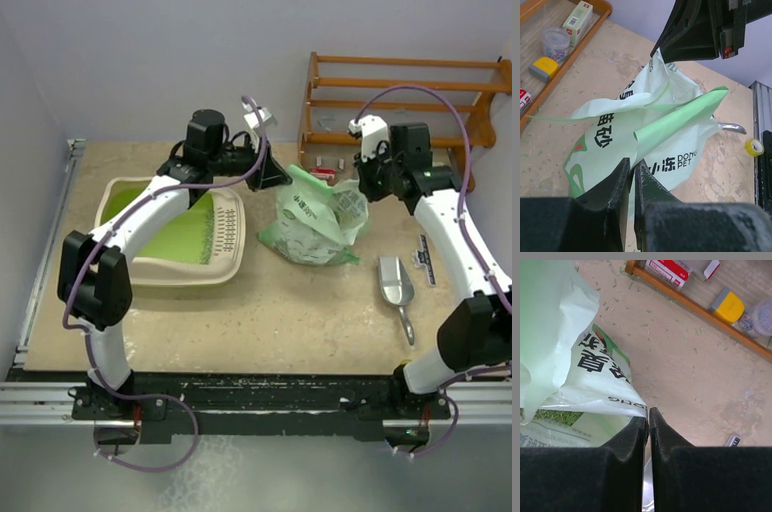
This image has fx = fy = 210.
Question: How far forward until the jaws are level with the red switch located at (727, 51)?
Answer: 0.122 m

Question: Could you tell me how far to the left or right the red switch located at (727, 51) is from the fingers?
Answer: right by 0.097 m

